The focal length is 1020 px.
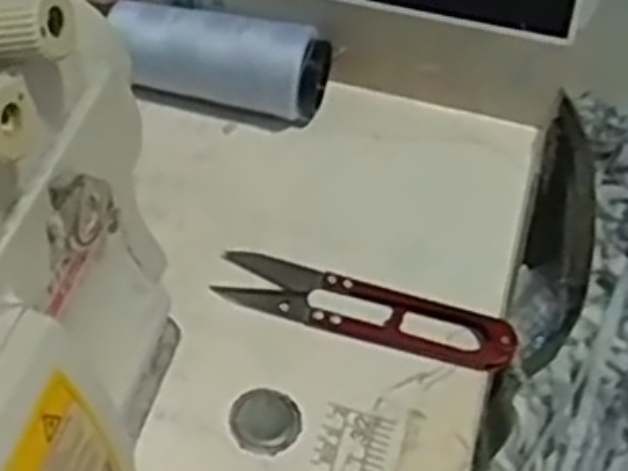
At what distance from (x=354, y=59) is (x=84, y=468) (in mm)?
269

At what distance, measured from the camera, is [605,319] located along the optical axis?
0.877 m

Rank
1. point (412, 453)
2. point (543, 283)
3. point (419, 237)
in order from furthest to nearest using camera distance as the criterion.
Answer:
point (543, 283) → point (419, 237) → point (412, 453)

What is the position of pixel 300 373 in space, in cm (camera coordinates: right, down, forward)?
(-0.6, 5.3, 40.2)

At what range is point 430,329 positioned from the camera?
16.57 inches

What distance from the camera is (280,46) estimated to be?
0.472 m

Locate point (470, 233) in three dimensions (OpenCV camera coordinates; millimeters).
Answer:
(66, -2, 453)

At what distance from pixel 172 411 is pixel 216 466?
0.029 metres

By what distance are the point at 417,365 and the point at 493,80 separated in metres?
0.151

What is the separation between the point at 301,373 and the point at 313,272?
0.049 meters

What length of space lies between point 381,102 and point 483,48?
0.055 metres

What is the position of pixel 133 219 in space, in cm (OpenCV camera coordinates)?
(-6.8, -0.6, 38.1)

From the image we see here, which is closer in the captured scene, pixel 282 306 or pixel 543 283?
pixel 282 306

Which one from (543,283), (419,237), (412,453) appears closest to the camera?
(412,453)

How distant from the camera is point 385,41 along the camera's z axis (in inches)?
19.29

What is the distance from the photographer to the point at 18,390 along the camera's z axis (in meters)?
0.272

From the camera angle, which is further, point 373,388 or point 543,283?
point 543,283

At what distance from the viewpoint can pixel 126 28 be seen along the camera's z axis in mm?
481

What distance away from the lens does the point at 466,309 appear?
423mm

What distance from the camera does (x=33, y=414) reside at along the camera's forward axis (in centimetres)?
27.6

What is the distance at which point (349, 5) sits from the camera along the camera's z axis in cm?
48.3

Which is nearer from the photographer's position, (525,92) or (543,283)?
(525,92)

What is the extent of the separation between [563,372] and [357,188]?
1.439ft
